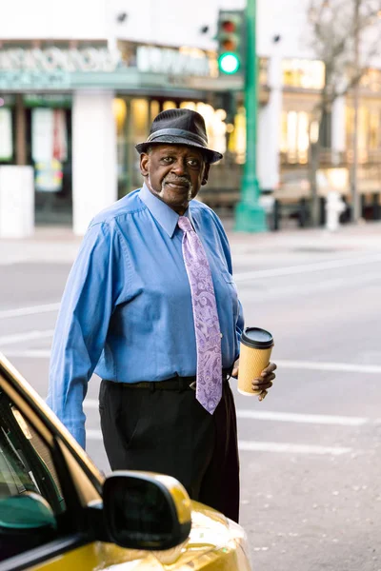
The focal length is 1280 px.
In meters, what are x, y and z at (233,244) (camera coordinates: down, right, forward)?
(-0.84, 0.87, 25.83)

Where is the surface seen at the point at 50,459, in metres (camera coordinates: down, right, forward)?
(0.38, -0.30, 2.77)

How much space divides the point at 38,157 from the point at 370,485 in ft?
86.0

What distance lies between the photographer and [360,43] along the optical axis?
38.4 metres

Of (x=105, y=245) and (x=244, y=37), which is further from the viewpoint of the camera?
(x=244, y=37)

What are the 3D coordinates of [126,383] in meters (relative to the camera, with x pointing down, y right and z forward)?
(0.32, -0.21, 4.22)

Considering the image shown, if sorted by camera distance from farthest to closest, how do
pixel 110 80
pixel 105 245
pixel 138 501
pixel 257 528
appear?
pixel 110 80 → pixel 257 528 → pixel 105 245 → pixel 138 501

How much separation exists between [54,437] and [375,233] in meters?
29.0

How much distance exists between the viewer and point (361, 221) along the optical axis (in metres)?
36.1

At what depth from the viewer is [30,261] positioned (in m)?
22.0

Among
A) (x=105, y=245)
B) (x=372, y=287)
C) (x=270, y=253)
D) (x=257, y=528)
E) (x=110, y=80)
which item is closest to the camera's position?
(x=105, y=245)

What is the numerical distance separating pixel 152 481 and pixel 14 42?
30.3 m

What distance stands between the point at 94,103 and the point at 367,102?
1636cm

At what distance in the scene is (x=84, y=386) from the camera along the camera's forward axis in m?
4.07

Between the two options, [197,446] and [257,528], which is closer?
[197,446]

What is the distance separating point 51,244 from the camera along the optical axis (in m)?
25.8

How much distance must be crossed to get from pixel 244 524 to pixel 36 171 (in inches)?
1062

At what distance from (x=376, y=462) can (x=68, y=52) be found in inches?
914

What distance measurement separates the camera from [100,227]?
4207 millimetres

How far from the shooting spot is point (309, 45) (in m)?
34.5

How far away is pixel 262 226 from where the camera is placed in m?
29.5

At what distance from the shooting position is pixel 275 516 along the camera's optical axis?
265 inches
